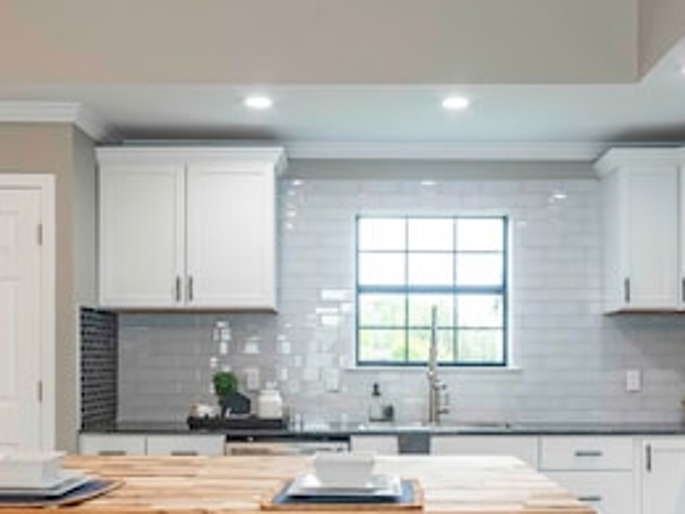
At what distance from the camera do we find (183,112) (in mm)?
4558

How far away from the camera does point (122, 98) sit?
4353 mm

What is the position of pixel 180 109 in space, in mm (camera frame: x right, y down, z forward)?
(-760, -679, 4515)

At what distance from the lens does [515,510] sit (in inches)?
78.1

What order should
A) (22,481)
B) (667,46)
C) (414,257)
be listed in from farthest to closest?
(414,257) → (667,46) → (22,481)

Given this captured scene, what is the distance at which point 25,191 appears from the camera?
14.8 ft

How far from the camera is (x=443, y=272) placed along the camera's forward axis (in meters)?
5.29

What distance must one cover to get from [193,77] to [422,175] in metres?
1.65

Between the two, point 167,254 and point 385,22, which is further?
point 167,254

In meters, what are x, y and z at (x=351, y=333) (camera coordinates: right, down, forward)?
(0.05, 0.44, 5.21)

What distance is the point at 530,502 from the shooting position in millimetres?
2083

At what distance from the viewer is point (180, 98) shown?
4340mm

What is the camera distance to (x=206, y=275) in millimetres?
4825

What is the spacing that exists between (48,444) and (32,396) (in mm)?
237

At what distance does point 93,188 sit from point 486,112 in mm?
2004

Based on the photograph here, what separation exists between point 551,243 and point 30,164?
9.06ft

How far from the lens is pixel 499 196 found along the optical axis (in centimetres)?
528

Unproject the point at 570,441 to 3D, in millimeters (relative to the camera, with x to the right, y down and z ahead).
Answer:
(1100, 892, 4417)

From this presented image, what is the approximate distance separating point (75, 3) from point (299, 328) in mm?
2026

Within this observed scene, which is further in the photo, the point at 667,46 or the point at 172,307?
the point at 172,307

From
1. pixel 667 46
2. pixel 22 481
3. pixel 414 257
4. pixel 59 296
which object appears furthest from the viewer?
pixel 414 257

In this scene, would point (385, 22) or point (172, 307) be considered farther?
point (172, 307)

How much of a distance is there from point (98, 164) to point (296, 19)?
142 cm
